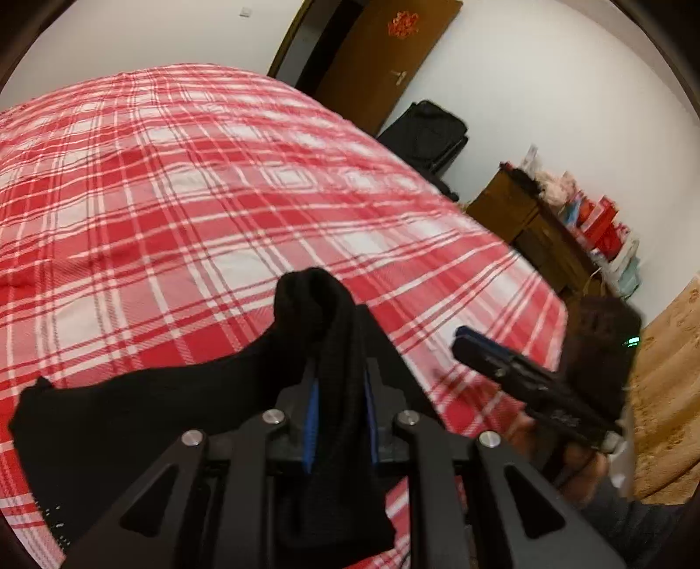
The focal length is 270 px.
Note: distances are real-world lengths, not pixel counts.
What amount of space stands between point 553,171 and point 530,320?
1874 millimetres

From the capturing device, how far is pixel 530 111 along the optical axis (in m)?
1.267

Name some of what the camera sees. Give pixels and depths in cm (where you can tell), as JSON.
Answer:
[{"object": "black pants", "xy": [131, 412], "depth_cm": 11.9}, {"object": "red plaid bedspread", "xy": [197, 197], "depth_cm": 27.5}, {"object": "cluttered wooden dresser", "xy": [538, 236], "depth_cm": 118.0}, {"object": "brown door", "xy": [380, 65]}, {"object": "red emblem", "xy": [403, 24]}, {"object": "black suitcase", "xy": [426, 131], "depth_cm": 182.0}]

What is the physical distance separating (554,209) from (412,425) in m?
1.614

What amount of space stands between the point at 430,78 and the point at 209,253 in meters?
2.585

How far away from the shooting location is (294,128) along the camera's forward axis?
0.545 metres

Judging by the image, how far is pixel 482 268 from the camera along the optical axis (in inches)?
15.58

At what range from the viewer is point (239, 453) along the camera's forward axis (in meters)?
0.060

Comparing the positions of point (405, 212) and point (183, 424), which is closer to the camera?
point (183, 424)

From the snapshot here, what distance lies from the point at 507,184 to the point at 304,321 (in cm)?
160.3

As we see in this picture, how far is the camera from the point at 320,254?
29.9 cm

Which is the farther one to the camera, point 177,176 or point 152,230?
point 177,176

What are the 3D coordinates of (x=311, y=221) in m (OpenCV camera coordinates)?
(-0.039, -0.100, 0.335)

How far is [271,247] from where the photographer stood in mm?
273

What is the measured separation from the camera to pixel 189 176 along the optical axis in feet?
0.952

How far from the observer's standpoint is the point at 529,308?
1.166ft

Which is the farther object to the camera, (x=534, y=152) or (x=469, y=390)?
(x=534, y=152)

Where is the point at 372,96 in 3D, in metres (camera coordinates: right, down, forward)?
(0.291, -1.932, 2.009)
